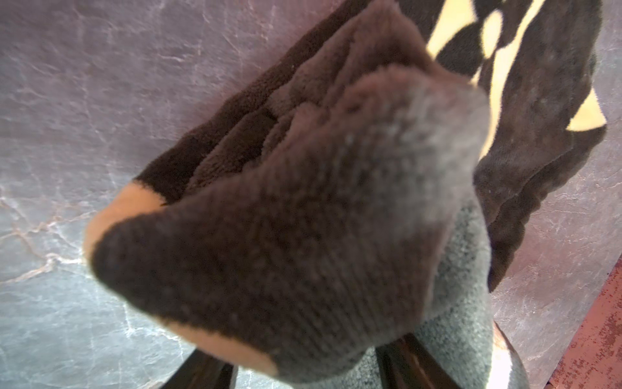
Q: Estimate the distance that separates pixel (403, 316) and pixel (484, 30). (Unit: centimetres) Answer in JSON.
A: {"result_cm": 17.1}
Q: What is the depth value of pixel (521, 32) (centimetres)? Answer in JSON.
A: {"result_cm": 15.0}
Q: How far does the camera sit from pixel (75, 220) (centimetres)? Answer in JSON.
A: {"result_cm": 10.3}
Q: Determine whether pixel (403, 316) is positioned at a distance of less than 3 centimeters from the camera. Answer in JSON.
A: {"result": false}
Q: How much further away from here is pixel (502, 105) than pixel (484, 30) (centimetres)? Answer in JSON.
A: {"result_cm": 2.9}
Q: Please tell me the depth of pixel (144, 153) as seen from the camera. (Unit: centimetres) Answer in JSON.
A: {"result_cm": 10.6}
Q: How far off is pixel (502, 105) from pixel (78, 291) (centimetres)? Answer in JSON.
A: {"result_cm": 29.2}
Q: Range to pixel (78, 291) (centimetres)? Answer in JSON.
A: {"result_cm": 11.1}
